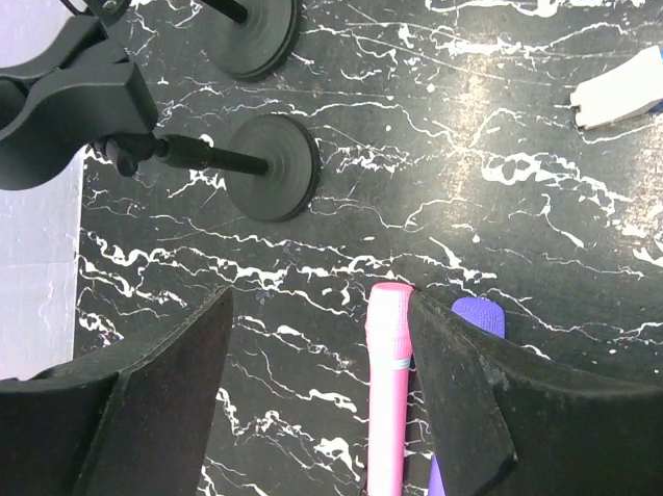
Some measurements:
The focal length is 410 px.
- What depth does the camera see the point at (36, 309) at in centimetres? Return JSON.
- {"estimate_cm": 52.4}
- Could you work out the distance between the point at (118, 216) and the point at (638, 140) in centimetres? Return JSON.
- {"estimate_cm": 54.9}
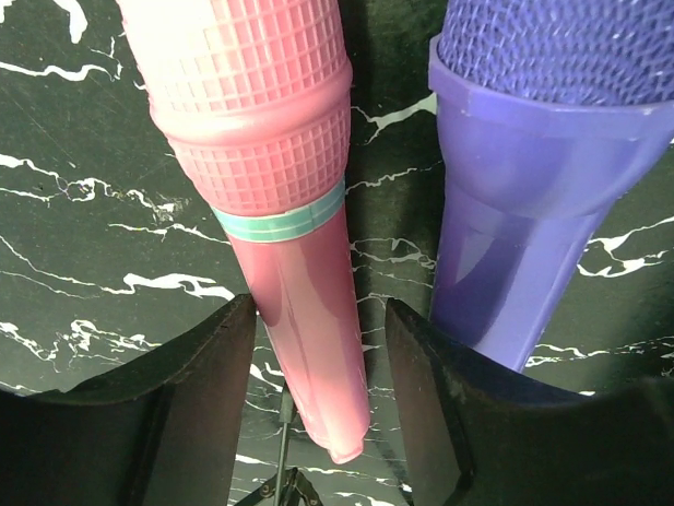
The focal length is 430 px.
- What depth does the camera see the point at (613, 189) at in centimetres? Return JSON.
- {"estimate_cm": 7.8}
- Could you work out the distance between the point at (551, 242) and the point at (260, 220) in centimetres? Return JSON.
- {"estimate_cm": 6.5}
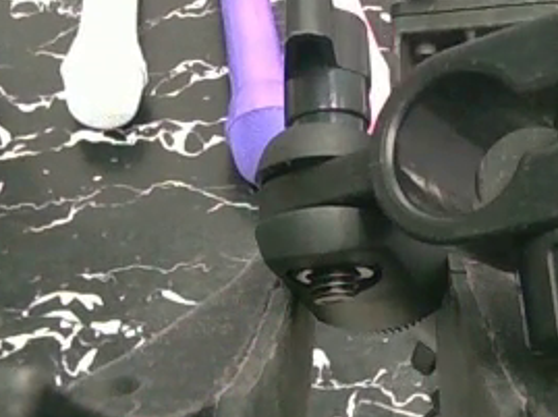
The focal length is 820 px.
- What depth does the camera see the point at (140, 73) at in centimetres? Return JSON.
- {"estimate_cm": 50.5}
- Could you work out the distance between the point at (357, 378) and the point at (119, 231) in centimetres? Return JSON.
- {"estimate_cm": 16.0}
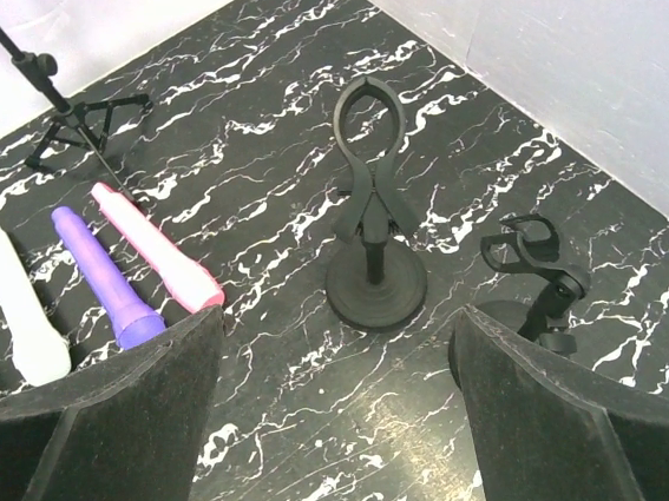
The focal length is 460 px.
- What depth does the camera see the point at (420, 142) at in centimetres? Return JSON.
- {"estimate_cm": 58.2}
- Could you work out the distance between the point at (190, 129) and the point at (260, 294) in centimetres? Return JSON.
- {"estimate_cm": 26.6}
